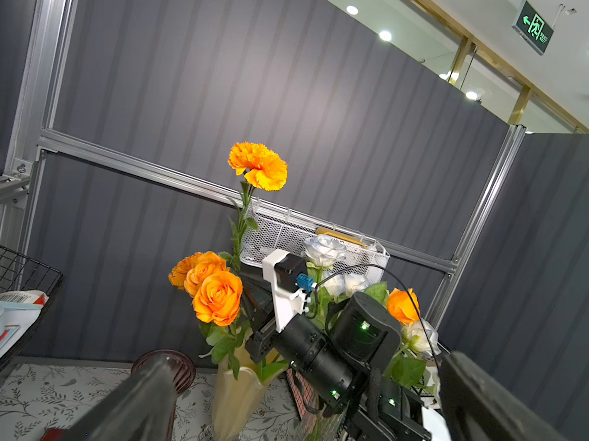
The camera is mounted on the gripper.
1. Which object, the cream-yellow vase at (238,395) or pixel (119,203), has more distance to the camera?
pixel (119,203)
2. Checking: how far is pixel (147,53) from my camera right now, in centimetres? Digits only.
55.3
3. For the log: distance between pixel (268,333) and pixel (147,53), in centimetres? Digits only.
55.3
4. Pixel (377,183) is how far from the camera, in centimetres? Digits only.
79.0
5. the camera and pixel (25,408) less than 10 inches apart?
no
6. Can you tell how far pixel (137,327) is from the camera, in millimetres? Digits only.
721
